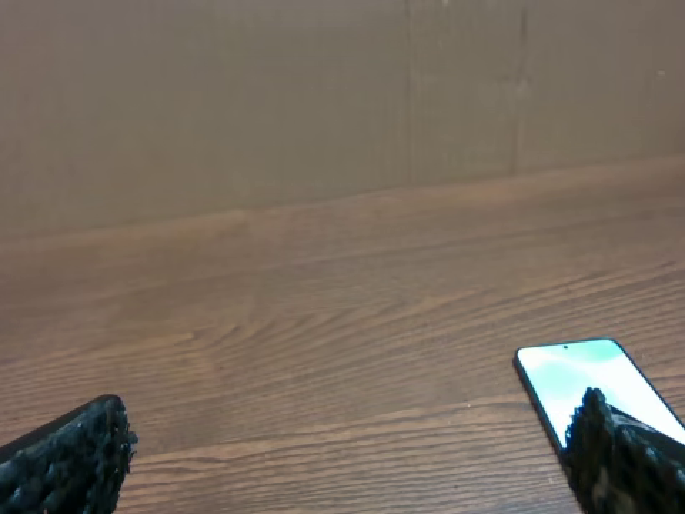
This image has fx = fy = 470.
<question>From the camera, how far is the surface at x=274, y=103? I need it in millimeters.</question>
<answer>565</answer>
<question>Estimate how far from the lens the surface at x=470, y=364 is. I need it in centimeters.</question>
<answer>33.3</answer>
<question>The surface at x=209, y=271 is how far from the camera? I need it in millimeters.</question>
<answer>485</answer>
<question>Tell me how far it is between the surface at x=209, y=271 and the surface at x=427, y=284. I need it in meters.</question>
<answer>0.225</answer>
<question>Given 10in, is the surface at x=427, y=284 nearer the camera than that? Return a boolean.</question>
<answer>false</answer>
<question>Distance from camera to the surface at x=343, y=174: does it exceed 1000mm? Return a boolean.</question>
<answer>false</answer>
